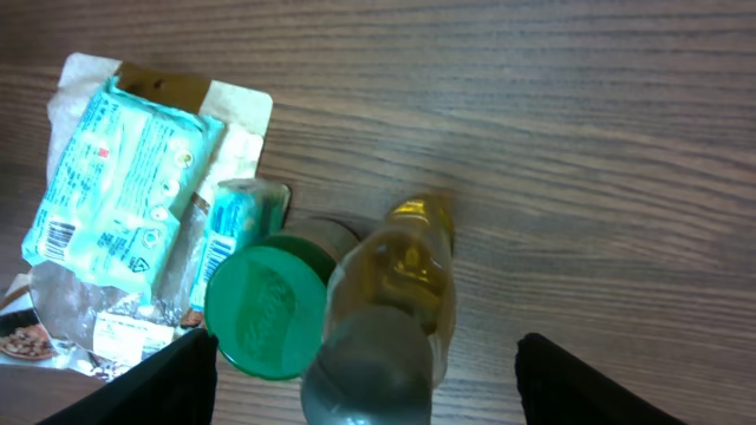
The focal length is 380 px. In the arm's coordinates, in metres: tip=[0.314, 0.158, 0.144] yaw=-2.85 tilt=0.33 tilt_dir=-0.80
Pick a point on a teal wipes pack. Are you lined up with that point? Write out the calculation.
Teal wipes pack: pixel (135, 158)
Spot straight below the gripper: (373, 351)
Error right in the image: about -0.164 m
Error up in the image: about 0.045 m
Image right, in the arm's axes = (cos(yaw), sin(yaw)) = (cos(-2.85), sin(-2.85)) = (-0.958, -0.287)
Image up, in the arm's axes = (-sin(yaw), cos(yaw)) = (0.287, -0.958)
Move = error right * image right + error up * image up = -0.164 * (-0.958, -0.287) + 0.045 * (0.287, -0.958) = (0.170, 0.004) m
Goal = tip + move = (0.314, 0.158) + (0.170, 0.004) = (0.484, 0.162) m
Length of the move = sqrt(0.170^2 + 0.004^2) = 0.170 m
Lined up (within 0.02 m)? 0.170 >= 0.02, so no
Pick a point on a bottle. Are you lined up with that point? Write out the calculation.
Bottle: pixel (373, 376)
Spot straight below the gripper: (373, 351)
Error right in the image: about 0.002 m
Error up in the image: about 0.000 m
Image right, in the arm's axes = (cos(yaw), sin(yaw)) = (cos(-2.85), sin(-2.85)) = (-0.958, -0.287)
Image up, in the arm's axes = (-sin(yaw), cos(yaw)) = (0.287, -0.958)
Move = error right * image right + error up * image up = 0.002 * (-0.958, -0.287) + 0.000 * (0.287, -0.958) = (-0.002, -0.001) m
Goal = tip + move = (0.314, 0.158) + (-0.002, -0.001) = (0.312, 0.157) m
Length of the move = sqrt((-0.002)^2 + (-0.001)^2) = 0.002 m
Lined up (within 0.02 m)? 0.002 < 0.02, so yes
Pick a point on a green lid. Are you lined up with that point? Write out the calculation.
Green lid: pixel (266, 291)
Spot straight below the gripper: (373, 351)
Error right in the image: about -0.062 m
Error up in the image: about -0.014 m (measured in the arm's xy plane; from this camera angle, the point appears above the landing spot)
Image right, in the arm's axes = (cos(yaw), sin(yaw)) = (cos(-2.85), sin(-2.85)) = (-0.958, -0.287)
Image up, in the arm's axes = (-sin(yaw), cos(yaw)) = (0.287, -0.958)
Move = error right * image right + error up * image up = -0.062 * (-0.958, -0.287) + (-0.014) * (0.287, -0.958) = (0.055, 0.031) m
Goal = tip + move = (0.314, 0.158) + (0.055, 0.031) = (0.369, 0.189) m
Length of the move = sqrt(0.055^2 + 0.031^2) = 0.063 m
Lined up (within 0.02 m)? 0.063 >= 0.02, so no
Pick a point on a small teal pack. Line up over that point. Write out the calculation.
Small teal pack: pixel (251, 204)
Spot straight below the gripper: (373, 351)
Error right in the image: about -0.084 m
Error up in the image: about 0.021 m
Image right, in the arm's axes = (cos(yaw), sin(yaw)) = (cos(-2.85), sin(-2.85)) = (-0.958, -0.287)
Image up, in the arm's axes = (-sin(yaw), cos(yaw)) = (0.287, -0.958)
Move = error right * image right + error up * image up = -0.084 * (-0.958, -0.287) + 0.021 * (0.287, -0.958) = (0.086, 0.004) m
Goal = tip + move = (0.314, 0.158) + (0.086, 0.004) = (0.400, 0.162) m
Length of the move = sqrt(0.086^2 + 0.004^2) = 0.086 m
Lined up already (within 0.02 m)? 0.086 >= 0.02, so no
